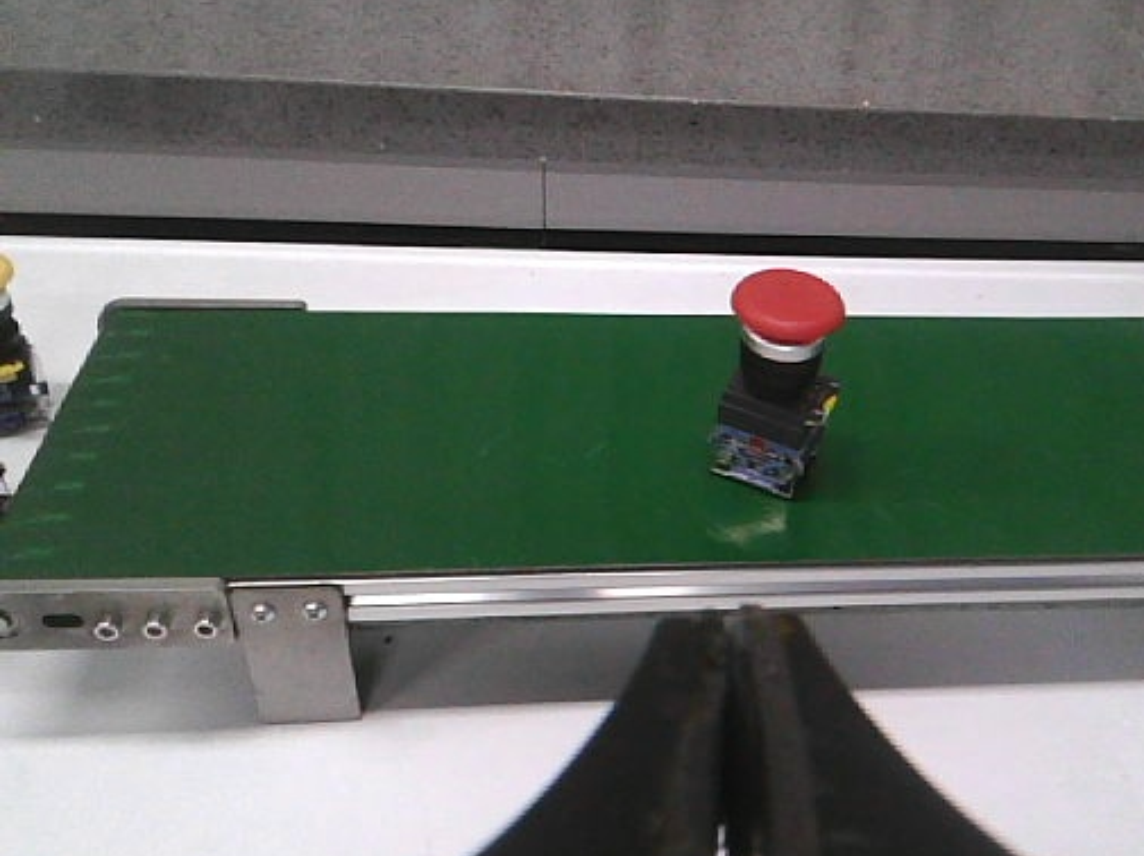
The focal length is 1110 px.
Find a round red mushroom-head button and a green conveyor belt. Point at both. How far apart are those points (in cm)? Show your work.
Round red mushroom-head button: pixel (782, 304), depth ≈ 35.8 cm
Green conveyor belt: pixel (234, 444), depth ≈ 39.3 cm
Gap in the image plane ≈ 19.7 cm
Depth gap = 39.3 - 35.8 = 3.5 cm
Total distance = sqrt(gap in the image plane^2 + depth gap^2) = sqrt(19.7^2 + 3.5^2) = 20.0 cm
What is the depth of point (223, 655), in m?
0.407
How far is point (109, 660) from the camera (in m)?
0.401
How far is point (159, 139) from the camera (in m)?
0.578
